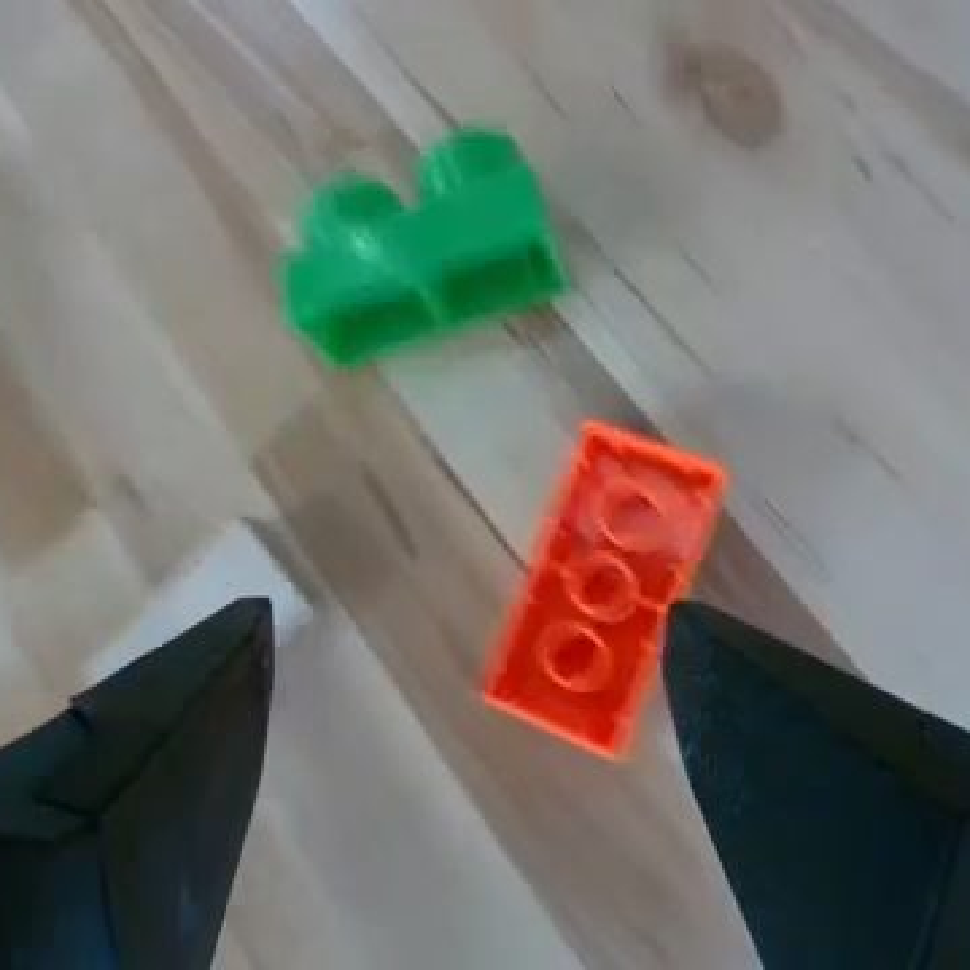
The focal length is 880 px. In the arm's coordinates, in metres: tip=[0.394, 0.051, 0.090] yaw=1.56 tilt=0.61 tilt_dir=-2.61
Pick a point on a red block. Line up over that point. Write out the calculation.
Red block: at (602, 586)
Spot straight below the gripper: (582, 641)
Gap right in the image ≈ 0.004 m
Gap up in the image ≈ 0.012 m
Image right, in the arm's axes = (cos(yaw), sin(yaw)) = (cos(1.56), sin(1.56)) = (0.011, 1.000)
Image up, in the arm's axes = (-sin(yaw), cos(yaw)) = (-1.000, 0.011)
Move = gap right · image right + gap up · image up = 0.004 · (0.011, 1.000) + 0.012 · (-1.000, 0.011) = (-0.012, 0.004) m
Target = tip + move = (0.394, 0.051) + (-0.012, 0.004) = (0.382, 0.055) m
Distance to move = √((-0.012)² + 0.004²) = 0.013 m
Lined up to begin with (within 0.02 m)? 0.013 < 0.02, so yes
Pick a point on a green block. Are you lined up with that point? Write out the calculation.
Green block: at (421, 246)
Spot straight below the gripper: (582, 641)
Gap right in the image ≈ -0.031 m
Gap up in the image ≈ 0.088 m
Image right, in the arm's axes = (cos(yaw), sin(yaw)) = (cos(1.56), sin(1.56)) = (0.011, 1.000)
Image up, in the arm's axes = (-sin(yaw), cos(yaw)) = (-1.000, 0.011)
Move = gap right · image right + gap up · image up = -0.031 · (0.011, 1.000) + 0.088 · (-1.000, 0.011) = (-0.088, -0.030) m
Target = tip + move = (0.394, 0.051) + (-0.088, -0.030) = (0.306, 0.021) m
Distance to move = √((-0.088)² + (-0.030)²) = 0.093 m
Lined up (within 0.02 m)? 0.093 ≥ 0.02, so no
